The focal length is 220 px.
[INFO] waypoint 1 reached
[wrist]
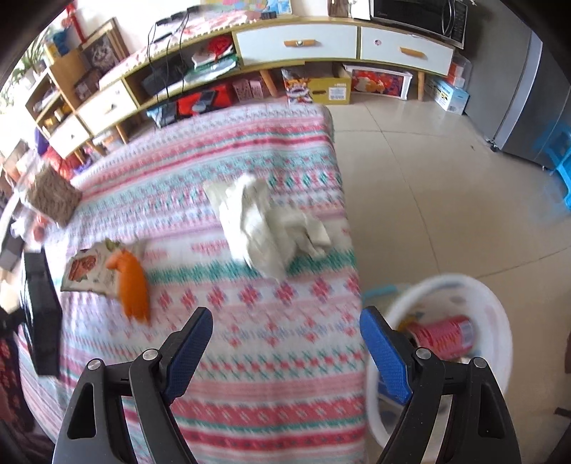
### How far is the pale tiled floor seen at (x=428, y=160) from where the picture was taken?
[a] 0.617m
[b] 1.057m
[a]

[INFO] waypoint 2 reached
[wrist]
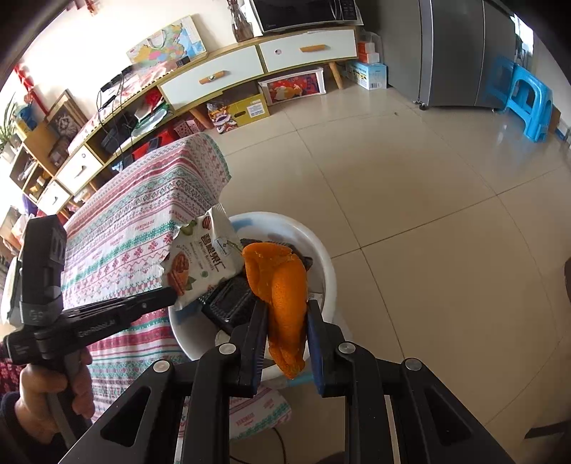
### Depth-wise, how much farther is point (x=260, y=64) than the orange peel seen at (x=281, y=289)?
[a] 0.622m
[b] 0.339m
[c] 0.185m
[a]

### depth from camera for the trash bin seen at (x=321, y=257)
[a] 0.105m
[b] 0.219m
[b]

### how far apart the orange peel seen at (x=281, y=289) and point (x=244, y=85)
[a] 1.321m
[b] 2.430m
[a]

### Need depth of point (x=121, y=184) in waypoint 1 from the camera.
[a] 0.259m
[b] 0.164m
[a]

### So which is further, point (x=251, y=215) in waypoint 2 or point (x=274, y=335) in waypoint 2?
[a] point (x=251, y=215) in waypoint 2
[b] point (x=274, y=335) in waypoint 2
[a]

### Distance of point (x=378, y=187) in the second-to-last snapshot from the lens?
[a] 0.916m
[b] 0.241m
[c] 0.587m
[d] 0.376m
[c]

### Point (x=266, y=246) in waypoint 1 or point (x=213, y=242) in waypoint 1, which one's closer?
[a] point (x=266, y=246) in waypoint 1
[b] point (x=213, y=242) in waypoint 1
[a]

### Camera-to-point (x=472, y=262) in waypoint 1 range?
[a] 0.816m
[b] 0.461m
[b]

